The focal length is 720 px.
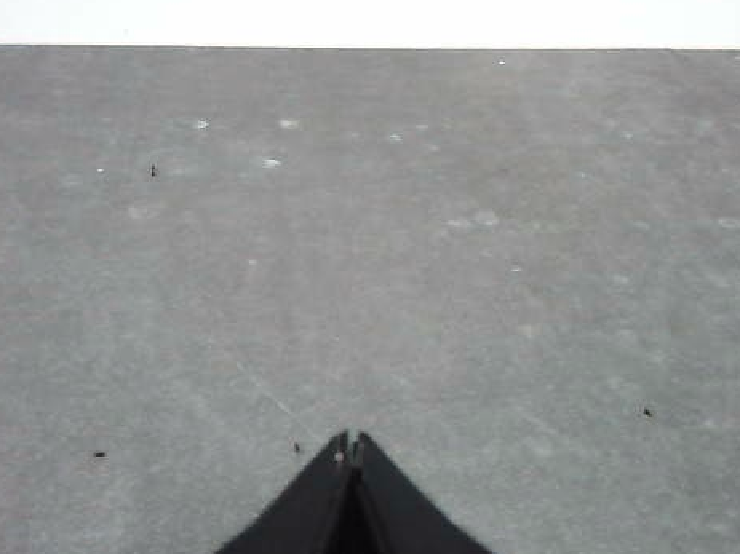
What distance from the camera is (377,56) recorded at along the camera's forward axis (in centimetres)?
70.4

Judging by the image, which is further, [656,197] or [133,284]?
[656,197]

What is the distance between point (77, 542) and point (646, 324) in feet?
0.89

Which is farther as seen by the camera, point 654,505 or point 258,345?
point 258,345

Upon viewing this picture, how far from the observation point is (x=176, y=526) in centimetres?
24.1

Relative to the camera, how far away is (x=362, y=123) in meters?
0.56

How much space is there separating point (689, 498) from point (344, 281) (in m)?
0.19

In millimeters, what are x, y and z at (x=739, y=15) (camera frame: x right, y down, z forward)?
(383, -272, 781)

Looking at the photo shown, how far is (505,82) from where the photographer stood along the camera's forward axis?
662mm

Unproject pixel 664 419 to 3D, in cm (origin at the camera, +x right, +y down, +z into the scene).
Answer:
(12.1, 5.9, 30.2)

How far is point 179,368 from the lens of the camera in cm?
30.9

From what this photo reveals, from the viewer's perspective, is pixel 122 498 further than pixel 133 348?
No

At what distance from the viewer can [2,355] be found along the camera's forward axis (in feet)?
1.01

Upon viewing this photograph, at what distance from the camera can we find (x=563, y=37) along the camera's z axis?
0.76 metres

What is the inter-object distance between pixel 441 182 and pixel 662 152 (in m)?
0.18

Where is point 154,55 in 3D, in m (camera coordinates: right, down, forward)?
(-0.196, -0.202, 0.667)

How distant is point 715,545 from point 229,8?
611mm

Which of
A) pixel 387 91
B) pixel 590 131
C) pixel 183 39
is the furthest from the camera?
pixel 183 39

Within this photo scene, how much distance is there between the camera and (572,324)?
35.5 cm

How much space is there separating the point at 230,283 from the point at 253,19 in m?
0.42

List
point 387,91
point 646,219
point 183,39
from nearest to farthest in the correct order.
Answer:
point 646,219 → point 387,91 → point 183,39

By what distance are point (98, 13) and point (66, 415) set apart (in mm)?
507

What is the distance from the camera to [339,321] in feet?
1.13
